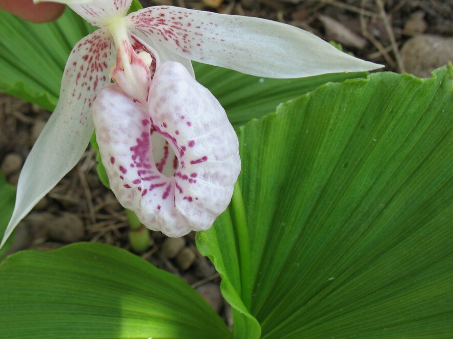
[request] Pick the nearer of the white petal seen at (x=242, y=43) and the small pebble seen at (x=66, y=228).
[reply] The white petal.
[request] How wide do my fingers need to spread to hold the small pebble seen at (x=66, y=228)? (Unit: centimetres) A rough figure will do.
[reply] Approx. 1 cm.
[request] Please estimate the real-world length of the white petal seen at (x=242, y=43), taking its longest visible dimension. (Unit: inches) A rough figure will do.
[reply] Approx. 2 in.
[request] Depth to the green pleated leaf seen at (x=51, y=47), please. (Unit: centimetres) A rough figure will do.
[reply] Approx. 21 cm.
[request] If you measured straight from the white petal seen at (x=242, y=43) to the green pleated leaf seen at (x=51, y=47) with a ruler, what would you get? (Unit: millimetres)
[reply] Approx. 75 mm.
